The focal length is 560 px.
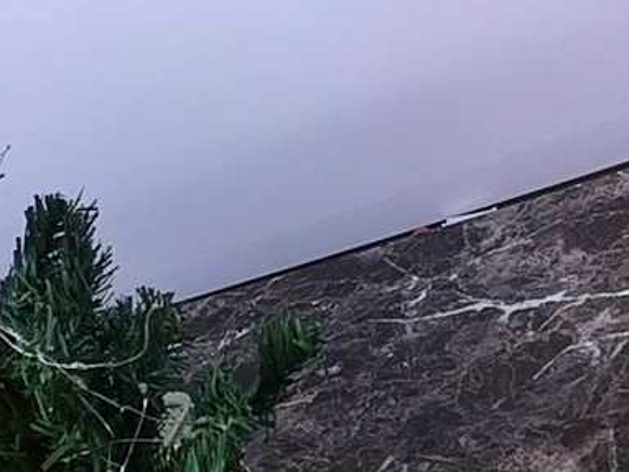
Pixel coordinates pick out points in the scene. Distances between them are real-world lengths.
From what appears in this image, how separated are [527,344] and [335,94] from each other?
313 mm

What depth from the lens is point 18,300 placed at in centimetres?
20.7

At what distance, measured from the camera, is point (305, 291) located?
2.114 feet

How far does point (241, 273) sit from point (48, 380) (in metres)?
0.597

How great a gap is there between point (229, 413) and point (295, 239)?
0.506 metres

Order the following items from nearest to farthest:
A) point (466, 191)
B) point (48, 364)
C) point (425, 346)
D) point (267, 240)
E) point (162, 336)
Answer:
point (48, 364)
point (162, 336)
point (425, 346)
point (466, 191)
point (267, 240)

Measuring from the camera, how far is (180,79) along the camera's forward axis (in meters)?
0.593

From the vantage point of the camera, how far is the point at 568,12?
475mm

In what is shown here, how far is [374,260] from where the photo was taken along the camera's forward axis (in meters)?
0.623

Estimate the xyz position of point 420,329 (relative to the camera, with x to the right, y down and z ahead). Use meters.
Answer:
(0.098, 0.085, 0.506)

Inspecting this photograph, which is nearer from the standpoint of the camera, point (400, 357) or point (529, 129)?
point (400, 357)

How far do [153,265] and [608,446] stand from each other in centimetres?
63.3

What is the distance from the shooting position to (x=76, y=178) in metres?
0.704

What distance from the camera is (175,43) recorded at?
56.5 cm

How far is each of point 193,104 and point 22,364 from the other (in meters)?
0.481

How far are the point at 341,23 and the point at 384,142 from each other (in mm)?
138

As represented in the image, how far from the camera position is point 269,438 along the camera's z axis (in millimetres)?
493

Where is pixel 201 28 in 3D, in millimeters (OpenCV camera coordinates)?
(-113, -216, 551)

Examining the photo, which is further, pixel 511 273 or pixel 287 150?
pixel 287 150

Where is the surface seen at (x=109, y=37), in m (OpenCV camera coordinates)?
(-0.221, -0.223, 0.569)

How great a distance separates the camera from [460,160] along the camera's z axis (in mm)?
599

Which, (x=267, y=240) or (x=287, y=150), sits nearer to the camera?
(x=287, y=150)

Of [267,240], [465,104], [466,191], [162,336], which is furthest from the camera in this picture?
[267,240]
